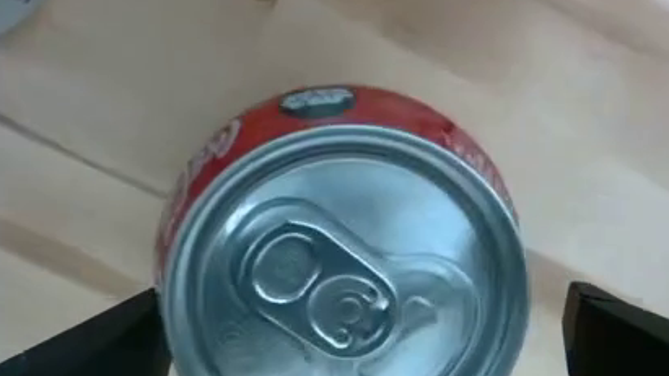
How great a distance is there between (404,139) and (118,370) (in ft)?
0.196

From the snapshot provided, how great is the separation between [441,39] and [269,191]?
0.127 meters

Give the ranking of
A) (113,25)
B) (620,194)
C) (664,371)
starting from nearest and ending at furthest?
(664,371), (113,25), (620,194)

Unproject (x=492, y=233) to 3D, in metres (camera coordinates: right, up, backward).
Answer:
(0.029, -0.008, -0.096)

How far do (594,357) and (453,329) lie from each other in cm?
2.9

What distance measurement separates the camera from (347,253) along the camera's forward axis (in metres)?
0.093

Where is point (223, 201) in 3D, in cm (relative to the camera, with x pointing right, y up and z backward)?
(-1.9, -0.2, -9.2)

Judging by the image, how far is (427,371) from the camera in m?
0.098

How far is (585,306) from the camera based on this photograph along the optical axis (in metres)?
0.103

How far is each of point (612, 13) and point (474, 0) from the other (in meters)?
0.052

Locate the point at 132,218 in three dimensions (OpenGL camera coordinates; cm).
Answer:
(-7.6, -1.2, -19.8)

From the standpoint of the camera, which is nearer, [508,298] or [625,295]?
[508,298]

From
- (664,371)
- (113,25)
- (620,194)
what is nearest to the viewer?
(664,371)

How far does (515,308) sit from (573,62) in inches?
5.35

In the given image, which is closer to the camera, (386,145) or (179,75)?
(386,145)

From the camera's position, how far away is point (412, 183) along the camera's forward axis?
9.4cm

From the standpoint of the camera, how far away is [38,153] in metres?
0.193

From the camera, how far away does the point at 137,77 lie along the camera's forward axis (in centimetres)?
19.1

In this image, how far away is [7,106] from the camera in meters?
0.190

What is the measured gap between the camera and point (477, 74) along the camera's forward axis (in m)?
0.199

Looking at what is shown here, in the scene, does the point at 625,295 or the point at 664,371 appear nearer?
the point at 664,371

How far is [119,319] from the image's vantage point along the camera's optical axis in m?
0.085
